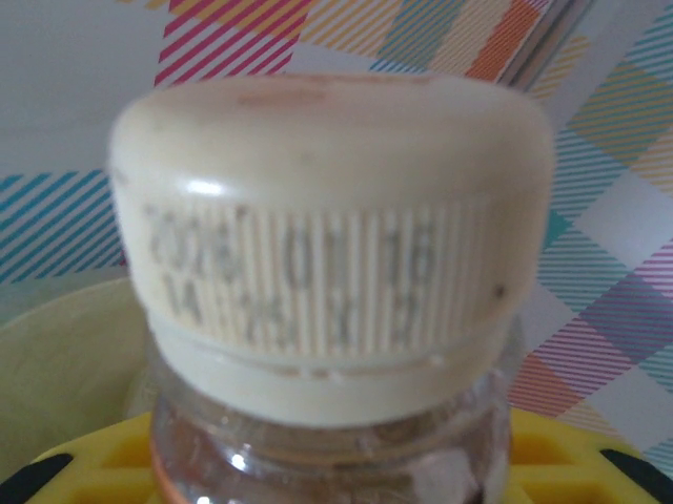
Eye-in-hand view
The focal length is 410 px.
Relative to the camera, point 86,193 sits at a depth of 8.7 inches.
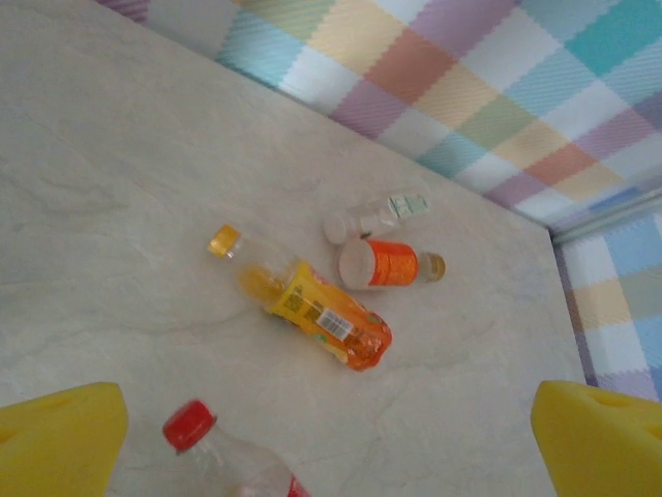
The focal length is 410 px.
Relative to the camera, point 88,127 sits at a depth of 15.3 inches.
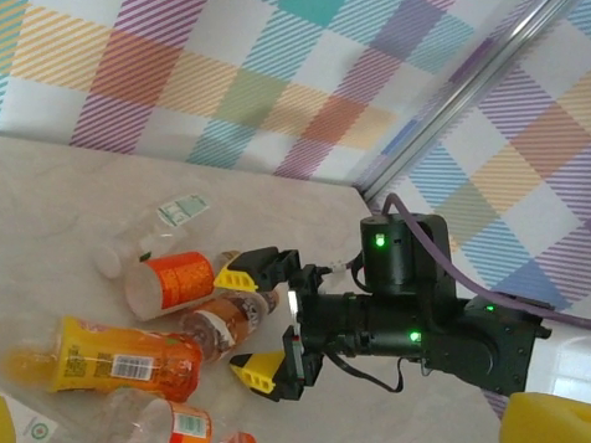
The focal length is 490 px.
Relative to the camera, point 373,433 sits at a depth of 22.8 inches.
